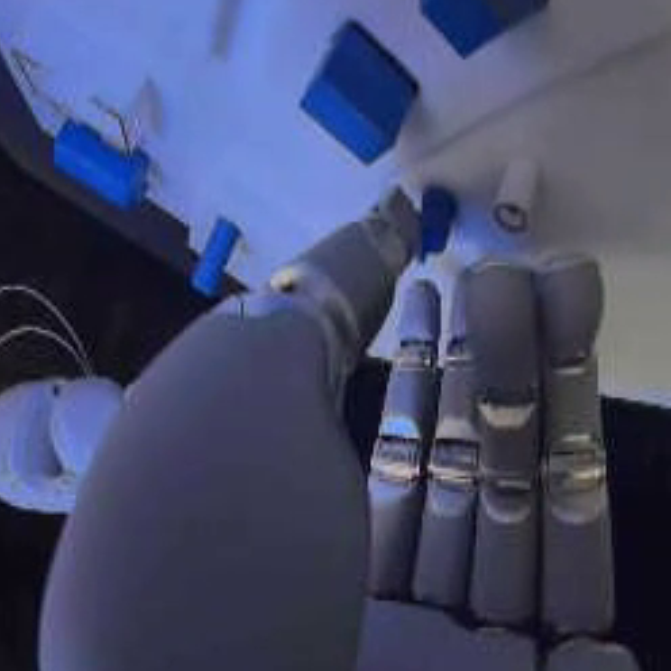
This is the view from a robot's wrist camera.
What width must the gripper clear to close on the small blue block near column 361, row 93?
About 2.1 centimeters
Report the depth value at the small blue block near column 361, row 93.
About 6.9 centimeters
